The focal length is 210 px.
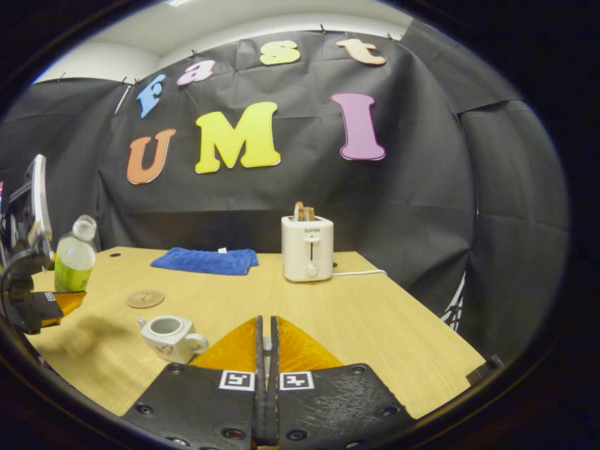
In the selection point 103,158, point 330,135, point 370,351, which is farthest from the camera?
point 103,158

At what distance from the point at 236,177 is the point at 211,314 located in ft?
2.00

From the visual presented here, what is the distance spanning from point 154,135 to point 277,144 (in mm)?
724

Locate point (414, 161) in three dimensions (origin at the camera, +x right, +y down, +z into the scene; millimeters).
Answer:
(446, -281, 667)

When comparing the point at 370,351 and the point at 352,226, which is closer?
the point at 370,351

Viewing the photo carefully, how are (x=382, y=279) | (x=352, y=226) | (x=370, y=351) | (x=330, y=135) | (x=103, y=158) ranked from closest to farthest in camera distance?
(x=370, y=351), (x=382, y=279), (x=330, y=135), (x=352, y=226), (x=103, y=158)

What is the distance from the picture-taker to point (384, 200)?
723 millimetres

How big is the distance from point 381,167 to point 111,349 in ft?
2.98

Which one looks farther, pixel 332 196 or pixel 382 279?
pixel 332 196

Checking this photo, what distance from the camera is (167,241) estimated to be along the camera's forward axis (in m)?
0.84

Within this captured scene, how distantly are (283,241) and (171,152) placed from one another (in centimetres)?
76.3

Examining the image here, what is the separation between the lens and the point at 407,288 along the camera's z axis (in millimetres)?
733

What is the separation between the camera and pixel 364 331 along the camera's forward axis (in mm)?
274

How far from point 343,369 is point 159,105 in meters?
1.43

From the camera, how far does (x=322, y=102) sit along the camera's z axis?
2.228 ft

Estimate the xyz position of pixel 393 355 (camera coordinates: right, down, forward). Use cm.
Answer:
(13.8, 19.0, 20.3)

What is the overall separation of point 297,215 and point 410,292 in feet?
1.95

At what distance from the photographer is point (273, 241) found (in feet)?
2.56

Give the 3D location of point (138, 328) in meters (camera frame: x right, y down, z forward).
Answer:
(-0.259, 0.189, 0.215)

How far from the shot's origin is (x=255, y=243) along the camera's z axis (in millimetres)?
790

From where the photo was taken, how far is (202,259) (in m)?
0.62

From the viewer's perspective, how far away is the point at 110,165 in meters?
0.86

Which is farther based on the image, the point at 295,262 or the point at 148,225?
the point at 148,225
